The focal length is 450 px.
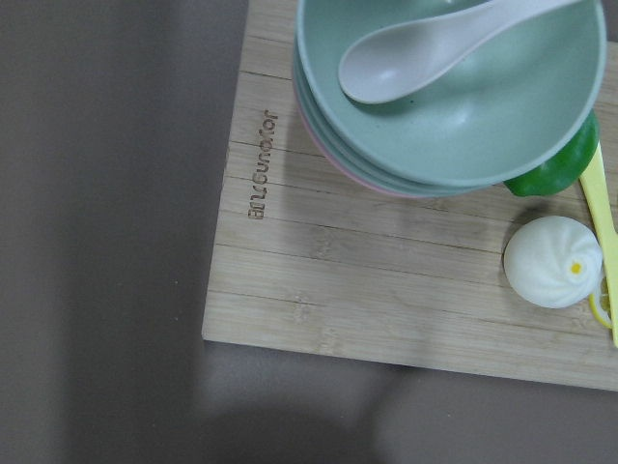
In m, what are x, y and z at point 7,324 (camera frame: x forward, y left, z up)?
(0.302, 0.205, -0.064)

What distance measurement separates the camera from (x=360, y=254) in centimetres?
29.9

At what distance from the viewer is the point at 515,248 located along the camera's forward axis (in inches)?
11.44

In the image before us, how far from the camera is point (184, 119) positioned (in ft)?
0.990

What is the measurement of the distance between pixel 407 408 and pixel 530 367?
0.300 feet

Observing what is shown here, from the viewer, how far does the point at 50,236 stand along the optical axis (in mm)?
300

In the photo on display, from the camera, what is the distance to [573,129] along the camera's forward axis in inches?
7.40

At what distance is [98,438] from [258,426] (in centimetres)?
11.2

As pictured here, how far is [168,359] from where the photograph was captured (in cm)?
31.1

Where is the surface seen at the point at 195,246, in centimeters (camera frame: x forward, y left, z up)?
(30.7, 7.9, -1.1)

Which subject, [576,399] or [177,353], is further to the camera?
[576,399]

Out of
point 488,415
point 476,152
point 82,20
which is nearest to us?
point 476,152

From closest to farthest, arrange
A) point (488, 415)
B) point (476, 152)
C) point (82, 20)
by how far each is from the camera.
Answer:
point (476, 152) < point (82, 20) < point (488, 415)

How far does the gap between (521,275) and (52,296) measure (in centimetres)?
31.1

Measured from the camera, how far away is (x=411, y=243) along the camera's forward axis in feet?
0.987

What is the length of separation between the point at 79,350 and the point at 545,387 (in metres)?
0.335

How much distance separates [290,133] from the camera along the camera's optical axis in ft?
0.953

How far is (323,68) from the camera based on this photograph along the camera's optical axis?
0.701 feet

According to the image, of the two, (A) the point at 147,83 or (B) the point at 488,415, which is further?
(B) the point at 488,415

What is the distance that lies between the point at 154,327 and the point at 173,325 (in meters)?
0.013

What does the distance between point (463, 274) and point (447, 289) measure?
15mm

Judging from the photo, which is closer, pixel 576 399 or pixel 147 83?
pixel 147 83

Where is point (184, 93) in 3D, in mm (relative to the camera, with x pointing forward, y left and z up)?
(301, 84, 92)
